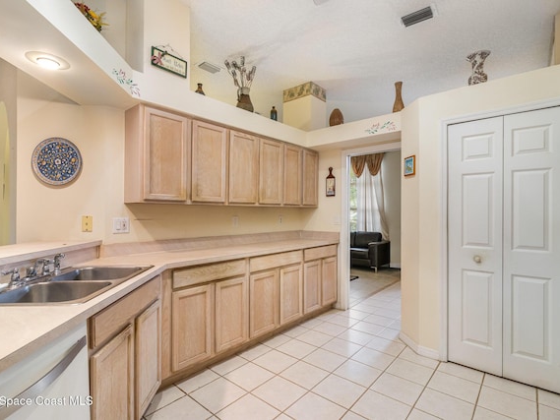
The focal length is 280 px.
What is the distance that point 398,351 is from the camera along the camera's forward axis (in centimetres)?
263

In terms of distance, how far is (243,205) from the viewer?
9.77ft

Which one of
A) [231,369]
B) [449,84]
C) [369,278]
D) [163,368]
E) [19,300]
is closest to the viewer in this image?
[19,300]

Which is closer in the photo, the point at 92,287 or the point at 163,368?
the point at 92,287

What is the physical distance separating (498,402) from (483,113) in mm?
2140

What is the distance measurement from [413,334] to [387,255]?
3764 millimetres

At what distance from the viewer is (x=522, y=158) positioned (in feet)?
7.07

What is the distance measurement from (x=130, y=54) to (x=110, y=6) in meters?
0.41

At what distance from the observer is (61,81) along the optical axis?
5.91 feet

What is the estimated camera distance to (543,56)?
3.05 meters

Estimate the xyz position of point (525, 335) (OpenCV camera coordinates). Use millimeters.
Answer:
(1858, 957, 2146)

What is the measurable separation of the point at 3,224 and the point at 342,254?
395 cm

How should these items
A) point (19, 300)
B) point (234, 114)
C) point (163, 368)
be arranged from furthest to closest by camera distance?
1. point (234, 114)
2. point (163, 368)
3. point (19, 300)

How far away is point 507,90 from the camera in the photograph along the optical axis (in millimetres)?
2203

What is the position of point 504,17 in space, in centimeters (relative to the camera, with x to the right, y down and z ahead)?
(195, -168, 245)

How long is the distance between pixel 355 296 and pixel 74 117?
410cm

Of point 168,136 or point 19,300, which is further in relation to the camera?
point 168,136

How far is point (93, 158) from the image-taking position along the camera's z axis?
2176mm

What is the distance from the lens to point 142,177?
2164 mm

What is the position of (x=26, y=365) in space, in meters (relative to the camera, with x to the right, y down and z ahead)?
(-0.77, 0.47, 0.83)

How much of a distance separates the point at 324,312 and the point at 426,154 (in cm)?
226

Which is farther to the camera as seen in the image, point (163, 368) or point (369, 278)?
point (369, 278)

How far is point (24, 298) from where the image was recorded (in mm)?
1444
